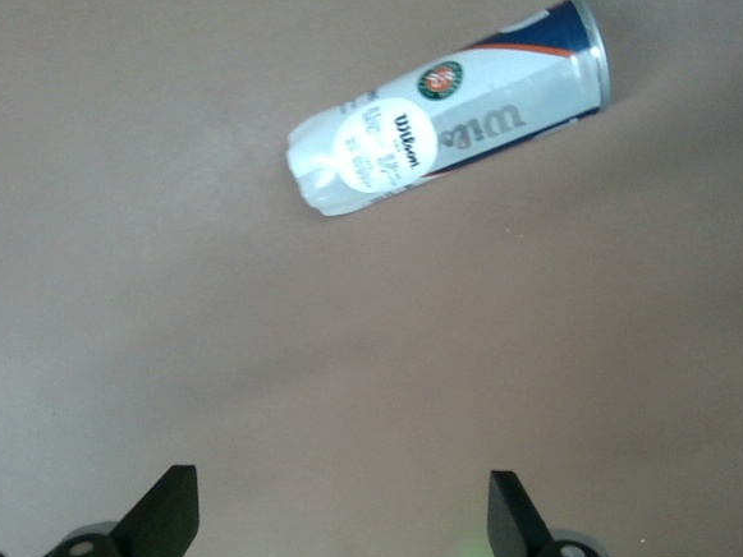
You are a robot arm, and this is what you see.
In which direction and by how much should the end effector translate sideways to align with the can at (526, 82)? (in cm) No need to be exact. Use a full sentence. To line the gripper up with the can at (526, 82), it needs to move 10 centimeters right.
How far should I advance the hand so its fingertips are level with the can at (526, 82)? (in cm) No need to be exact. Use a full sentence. Measured along the approach axis, the fingertips are short of the can at (526, 82) by 15 centimeters.
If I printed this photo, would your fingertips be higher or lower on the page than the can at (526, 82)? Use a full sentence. The fingertips are lower in the photo.
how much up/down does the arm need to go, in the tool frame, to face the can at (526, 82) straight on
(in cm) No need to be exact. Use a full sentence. Seen from the wrist camera, the can at (526, 82) sits off the gripper axis vertically, at 19 centimeters up.
